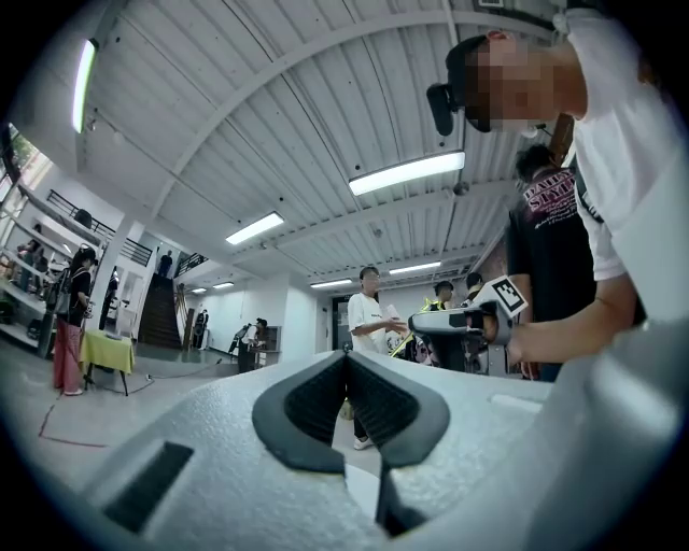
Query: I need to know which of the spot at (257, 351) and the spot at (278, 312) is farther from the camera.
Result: The spot at (278, 312).
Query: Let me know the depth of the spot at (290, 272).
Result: About 436 cm.
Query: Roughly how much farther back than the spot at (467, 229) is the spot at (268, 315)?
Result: About 112 cm.
